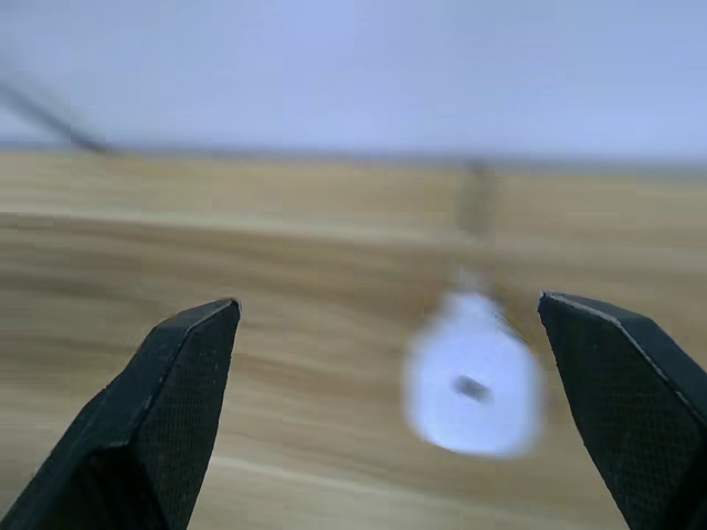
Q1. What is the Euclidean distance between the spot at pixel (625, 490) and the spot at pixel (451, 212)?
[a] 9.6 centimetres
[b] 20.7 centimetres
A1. b

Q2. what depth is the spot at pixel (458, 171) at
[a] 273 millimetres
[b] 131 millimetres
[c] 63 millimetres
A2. a

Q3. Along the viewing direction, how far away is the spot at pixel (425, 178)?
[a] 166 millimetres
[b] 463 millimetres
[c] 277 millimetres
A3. c

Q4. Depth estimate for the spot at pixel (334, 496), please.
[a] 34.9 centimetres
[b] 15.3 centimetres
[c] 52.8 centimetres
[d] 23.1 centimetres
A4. d

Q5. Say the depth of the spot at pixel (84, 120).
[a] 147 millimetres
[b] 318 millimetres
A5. b

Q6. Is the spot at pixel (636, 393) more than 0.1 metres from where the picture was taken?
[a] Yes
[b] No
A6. b

